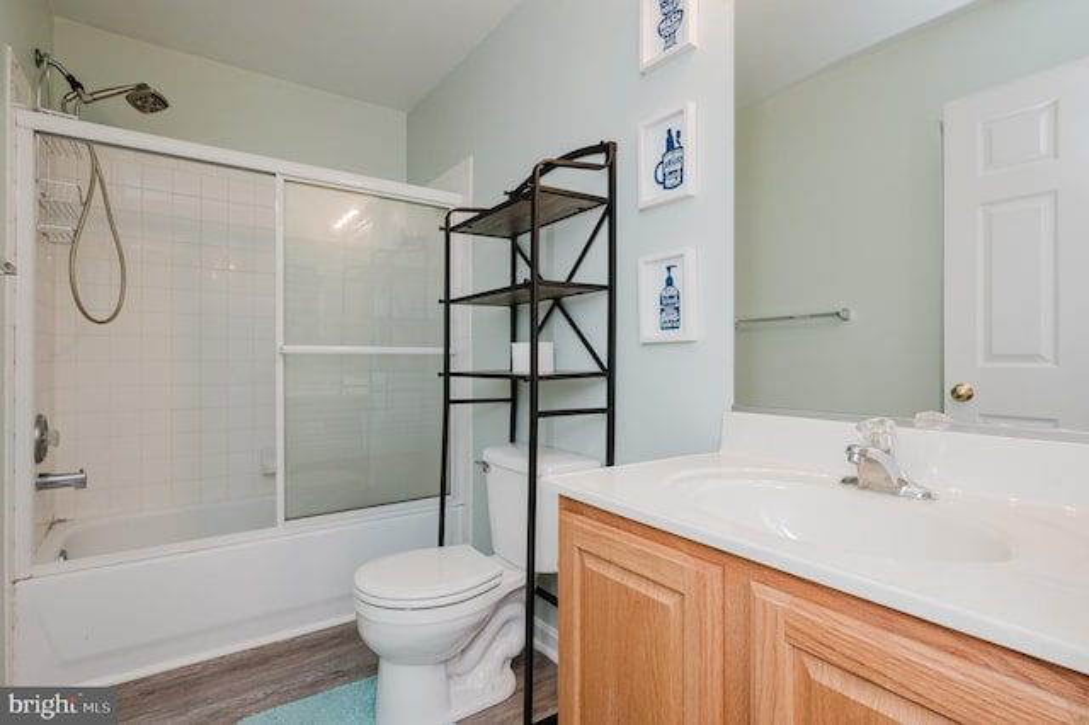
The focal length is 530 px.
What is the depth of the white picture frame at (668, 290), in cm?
149.0
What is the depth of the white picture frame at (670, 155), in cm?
147.9
